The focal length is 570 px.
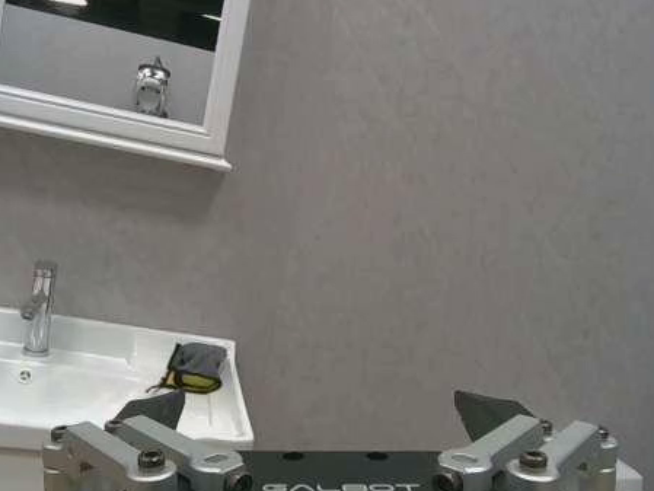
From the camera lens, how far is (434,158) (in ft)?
4.059

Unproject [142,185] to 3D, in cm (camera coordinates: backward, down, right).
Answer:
(-111.9, -12.1, -37.4)

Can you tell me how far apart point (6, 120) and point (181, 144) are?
0.304 metres

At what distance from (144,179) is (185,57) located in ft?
0.827

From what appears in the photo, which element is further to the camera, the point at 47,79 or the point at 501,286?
the point at 501,286

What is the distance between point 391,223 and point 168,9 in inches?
24.18

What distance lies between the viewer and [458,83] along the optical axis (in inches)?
48.39

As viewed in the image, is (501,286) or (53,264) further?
(501,286)

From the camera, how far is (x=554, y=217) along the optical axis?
1307 millimetres

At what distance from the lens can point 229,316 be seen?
118.5 centimetres

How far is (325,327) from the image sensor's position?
1.230 meters

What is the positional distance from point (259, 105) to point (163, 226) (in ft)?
1.036

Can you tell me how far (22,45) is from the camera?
0.982 m

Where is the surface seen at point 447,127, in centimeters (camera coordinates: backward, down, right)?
(-123.5, -25.3, 25.8)

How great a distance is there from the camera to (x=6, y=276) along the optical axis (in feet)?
3.531

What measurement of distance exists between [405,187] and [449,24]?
1.157 ft

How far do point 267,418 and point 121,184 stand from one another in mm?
591

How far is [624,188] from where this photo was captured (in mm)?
1335

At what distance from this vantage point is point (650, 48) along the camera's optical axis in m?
1.311

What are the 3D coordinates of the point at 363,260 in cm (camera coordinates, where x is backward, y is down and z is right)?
(-123.0, 3.3, 7.7)

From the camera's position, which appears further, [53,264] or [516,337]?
[516,337]
